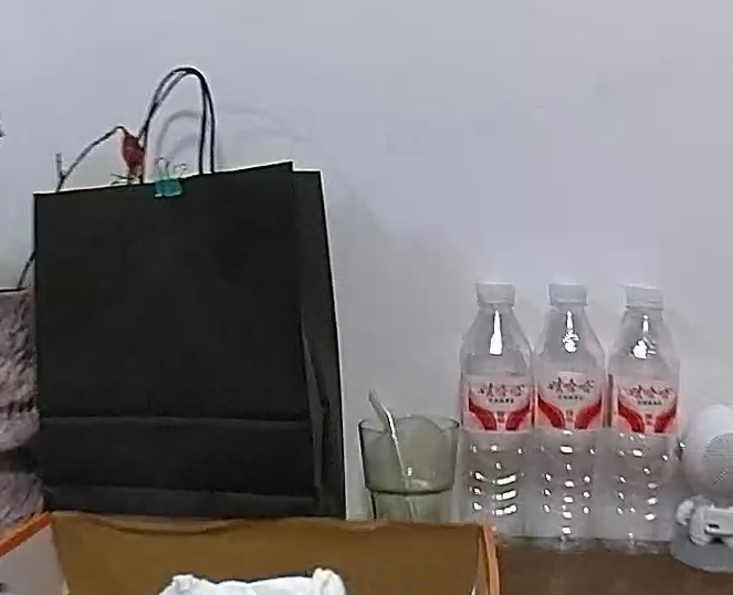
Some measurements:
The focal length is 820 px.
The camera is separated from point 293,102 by 73.7 cm.
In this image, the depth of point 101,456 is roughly 66.9 cm.
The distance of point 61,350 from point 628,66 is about 55.5 cm.
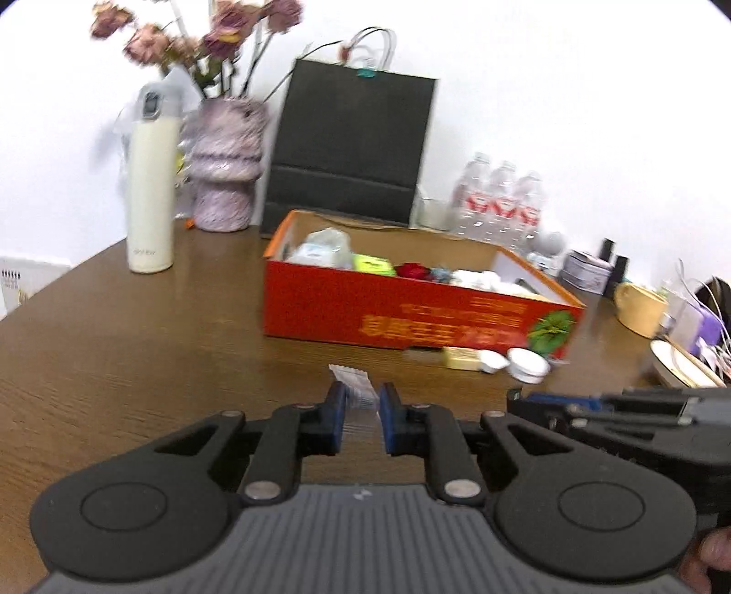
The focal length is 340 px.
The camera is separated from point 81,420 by 15.5 cm.
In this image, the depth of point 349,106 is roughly 49.5 cm.
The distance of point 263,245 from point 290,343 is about 29.4 cm.
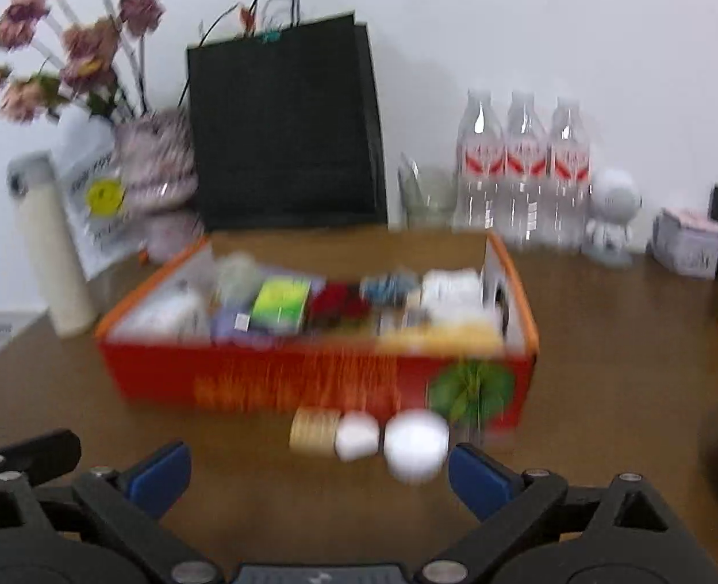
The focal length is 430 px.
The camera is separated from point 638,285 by 48.0 cm.
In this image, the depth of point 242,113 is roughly 52.1 cm.
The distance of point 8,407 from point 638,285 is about 76.0 cm.
